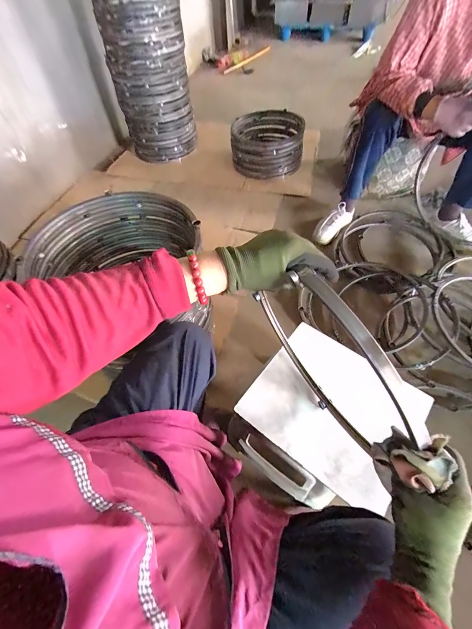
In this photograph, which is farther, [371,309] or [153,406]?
[371,309]

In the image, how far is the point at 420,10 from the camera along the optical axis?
0.803 meters

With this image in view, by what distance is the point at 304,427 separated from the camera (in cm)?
60.3

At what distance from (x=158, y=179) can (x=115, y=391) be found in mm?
1449

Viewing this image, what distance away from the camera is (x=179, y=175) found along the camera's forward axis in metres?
1.610

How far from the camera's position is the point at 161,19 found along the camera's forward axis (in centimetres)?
126.9

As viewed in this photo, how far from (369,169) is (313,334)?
0.822 m

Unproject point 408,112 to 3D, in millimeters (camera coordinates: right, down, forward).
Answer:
(545, -638, 908)

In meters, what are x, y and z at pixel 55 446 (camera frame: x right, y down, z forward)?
(-0.157, 0.115, 0.251)

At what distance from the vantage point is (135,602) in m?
0.203

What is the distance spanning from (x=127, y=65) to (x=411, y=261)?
5.560ft

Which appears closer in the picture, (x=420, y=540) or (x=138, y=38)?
(x=420, y=540)

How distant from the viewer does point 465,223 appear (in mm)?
1198

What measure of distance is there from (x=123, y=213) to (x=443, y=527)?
0.881 meters

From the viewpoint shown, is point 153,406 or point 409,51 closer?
point 153,406

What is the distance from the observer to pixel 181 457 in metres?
0.471

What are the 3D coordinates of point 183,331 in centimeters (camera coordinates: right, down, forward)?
(-10.2, 3.3, 55.7)

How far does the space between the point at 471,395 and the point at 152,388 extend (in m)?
0.954

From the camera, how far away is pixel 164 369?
1.718ft

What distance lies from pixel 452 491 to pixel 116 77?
2.047 metres

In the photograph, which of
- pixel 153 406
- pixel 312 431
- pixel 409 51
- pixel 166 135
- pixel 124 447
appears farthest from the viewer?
pixel 166 135

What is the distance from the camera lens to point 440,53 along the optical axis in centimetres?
86.3

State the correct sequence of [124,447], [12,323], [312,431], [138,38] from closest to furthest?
[12,323], [124,447], [312,431], [138,38]
